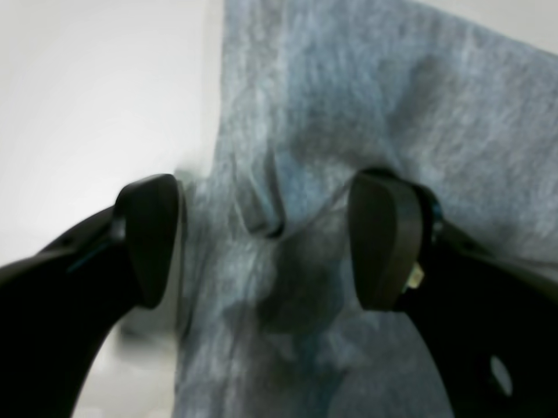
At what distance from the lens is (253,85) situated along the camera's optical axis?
0.357ft

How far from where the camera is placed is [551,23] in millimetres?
148

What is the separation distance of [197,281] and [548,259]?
141 millimetres

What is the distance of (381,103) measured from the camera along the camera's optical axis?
0.419 feet

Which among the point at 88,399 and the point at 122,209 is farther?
the point at 88,399

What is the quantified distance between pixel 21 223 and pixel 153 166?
0.055 m

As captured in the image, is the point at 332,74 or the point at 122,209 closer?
the point at 122,209

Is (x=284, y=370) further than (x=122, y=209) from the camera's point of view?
Yes

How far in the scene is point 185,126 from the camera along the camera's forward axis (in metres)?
0.125

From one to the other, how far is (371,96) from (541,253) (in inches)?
3.68

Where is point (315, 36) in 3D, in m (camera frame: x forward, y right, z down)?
(0.121, 0.014, -0.066)

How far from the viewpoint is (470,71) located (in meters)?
0.130

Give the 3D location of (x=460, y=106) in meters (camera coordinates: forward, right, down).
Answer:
(0.130, 0.074, -0.042)

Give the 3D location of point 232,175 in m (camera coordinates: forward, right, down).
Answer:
(0.110, -0.016, -0.012)

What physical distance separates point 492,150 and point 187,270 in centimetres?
12.8

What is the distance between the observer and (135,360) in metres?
0.131

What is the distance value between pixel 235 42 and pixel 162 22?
0.096ft

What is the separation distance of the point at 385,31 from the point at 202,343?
139 mm

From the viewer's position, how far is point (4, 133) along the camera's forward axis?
11.4 centimetres

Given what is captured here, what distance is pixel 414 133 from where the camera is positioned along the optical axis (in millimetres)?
126

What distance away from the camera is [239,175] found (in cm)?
10.9
